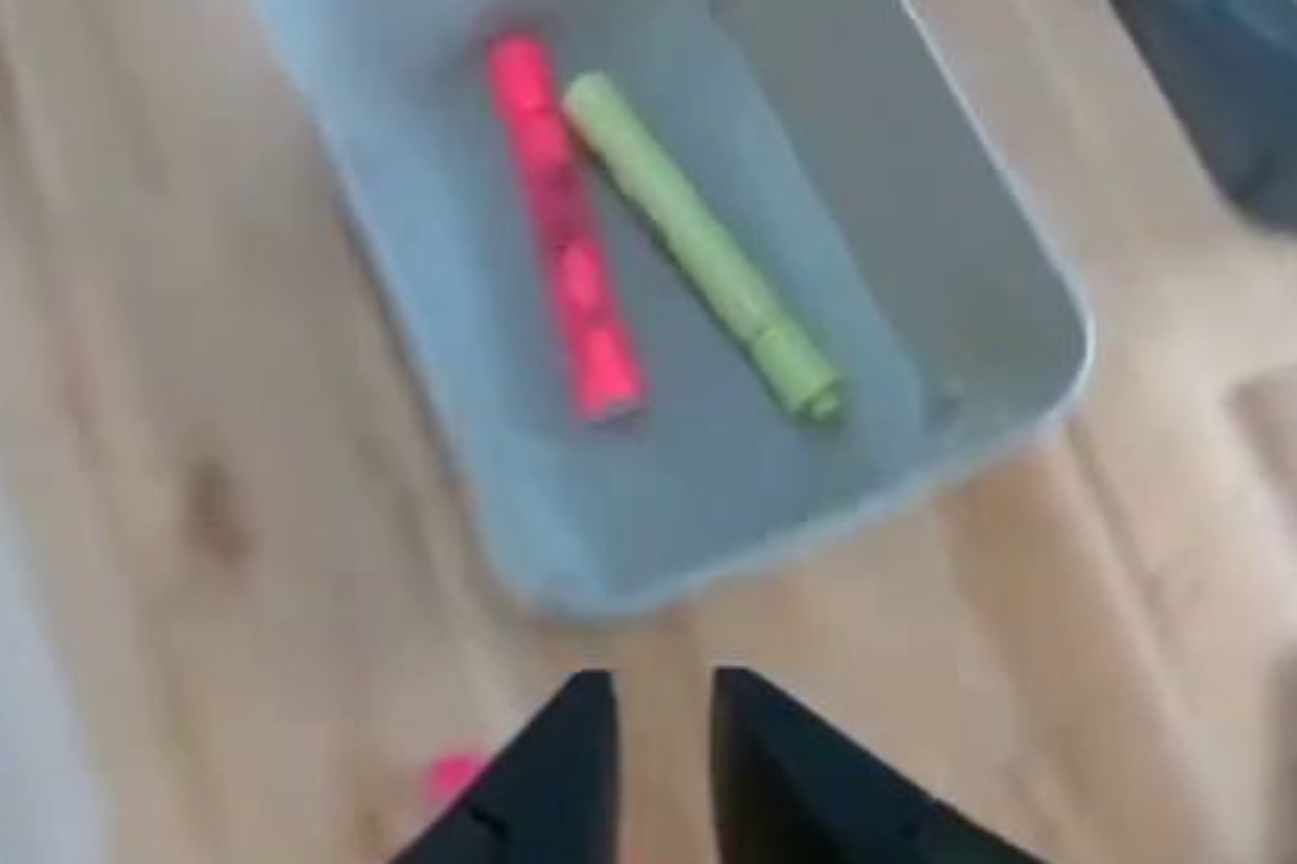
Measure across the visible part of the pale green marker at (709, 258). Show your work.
Actual size ~ 12.7 cm
Endpoints: (572, 82), (832, 417)
Size in the image = sqrt((832 - 572)**2 + (417 - 82)**2) = 424 px
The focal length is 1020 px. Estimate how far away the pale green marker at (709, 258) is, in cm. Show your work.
Distance = focal length * actual size / size in the image = 1020 * 12.7 / 424 = 30.6 cm
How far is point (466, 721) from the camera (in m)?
0.285
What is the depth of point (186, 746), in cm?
28.7
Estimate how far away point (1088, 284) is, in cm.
30.4
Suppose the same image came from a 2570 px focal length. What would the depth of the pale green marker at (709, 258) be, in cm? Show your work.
Distance = focal length * actual size / size in the image = 2570 * 12.7 / 424 = 77.0 cm
